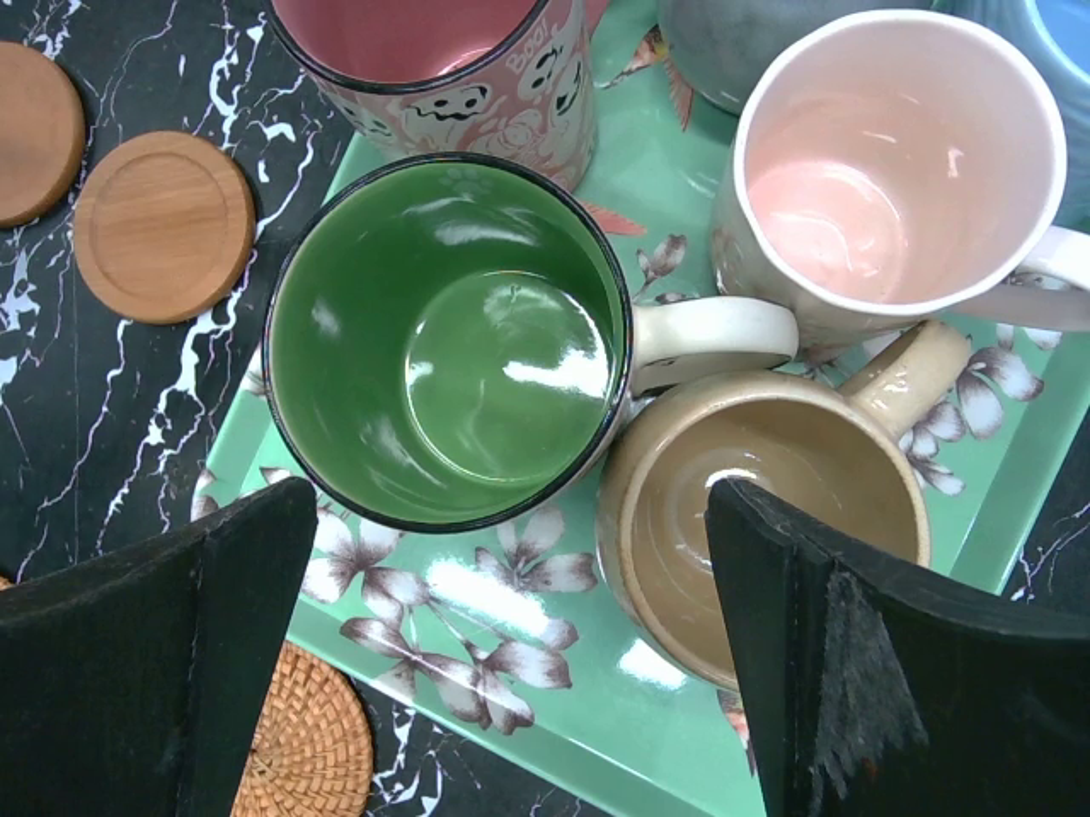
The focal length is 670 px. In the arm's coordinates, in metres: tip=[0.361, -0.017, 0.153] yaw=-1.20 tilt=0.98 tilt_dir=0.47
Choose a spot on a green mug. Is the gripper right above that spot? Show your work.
Green mug: pixel (460, 348)
Going straight down, the gripper lands at: (525, 488)
Gap right in the image ~ -0.042 m
Gap up in the image ~ 0.056 m
Image right, in the arm's axes = (cos(yaw), sin(yaw)) = (cos(-1.20), sin(-1.20)) = (0.362, -0.932)
Image up, in the arm's axes = (-sin(yaw), cos(yaw)) = (0.932, 0.362)
Move = gap right * image right + gap up * image up = -0.042 * (0.362, -0.932) + 0.056 * (0.932, 0.362) = (0.037, 0.059) m
Goal = tip + move = (0.361, -0.017) + (0.037, 0.059) = (0.398, 0.042) m
Length of the move = sqrt(0.037**2 + 0.059**2) = 0.070 m
Lined up (within 0.02 m)? 0.070 >= 0.02, so no
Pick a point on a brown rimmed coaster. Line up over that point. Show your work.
Brown rimmed coaster: pixel (312, 761)
Going straight down, the gripper lands at: (525, 488)
Gap right in the image ~ -0.111 m
Gap up in the image ~ -0.121 m
Image right, in the arm's axes = (cos(yaw), sin(yaw)) = (cos(-1.20), sin(-1.20)) = (0.362, -0.932)
Image up, in the arm's axes = (-sin(yaw), cos(yaw)) = (0.932, 0.362)
Move = gap right * image right + gap up * image up = -0.111 * (0.362, -0.932) + (-0.121) * (0.932, 0.362) = (-0.153, 0.060) m
Goal = tip + move = (0.361, -0.017) + (-0.153, 0.060) = (0.208, 0.043) m
Length of the move = sqrt((-0.153)**2 + 0.060**2) = 0.164 m
Lined up already (within 0.02 m)? 0.164 >= 0.02, so no
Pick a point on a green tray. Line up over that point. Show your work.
Green tray: pixel (470, 613)
Going straight down, the gripper lands at: (525, 488)
Gap right in the image ~ -0.041 m
Gap up in the image ~ -0.055 m
Image right, in the arm's axes = (cos(yaw), sin(yaw)) = (cos(-1.20), sin(-1.20)) = (0.362, -0.932)
Image up, in the arm's axes = (-sin(yaw), cos(yaw)) = (0.932, 0.362)
Move = gap right * image right + gap up * image up = -0.041 * (0.362, -0.932) + (-0.055) * (0.932, 0.362) = (-0.066, 0.018) m
Goal = tip + move = (0.361, -0.017) + (-0.066, 0.018) = (0.295, 0.001) m
Length of the move = sqrt((-0.066)**2 + 0.018**2) = 0.068 m
Lined up already (within 0.02 m)? 0.068 >= 0.02, so no
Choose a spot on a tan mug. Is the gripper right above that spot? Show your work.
Tan mug: pixel (814, 443)
Going straight down, the gripper lands at: (525, 488)
Gap right in the image ~ 0.085 m
Gap up in the image ~ 0.013 m
Image right, in the arm's axes = (cos(yaw), sin(yaw)) = (cos(-1.20), sin(-1.20)) = (0.362, -0.932)
Image up, in the arm's axes = (-sin(yaw), cos(yaw)) = (0.932, 0.362)
Move = gap right * image right + gap up * image up = 0.085 * (0.362, -0.932) + 0.013 * (0.932, 0.362) = (0.043, -0.075) m
Goal = tip + move = (0.361, -0.017) + (0.043, -0.075) = (0.404, -0.092) m
Length of the move = sqrt(0.043**2 + (-0.075)**2) = 0.086 m
Lined up (within 0.02 m)? 0.086 >= 0.02, so no
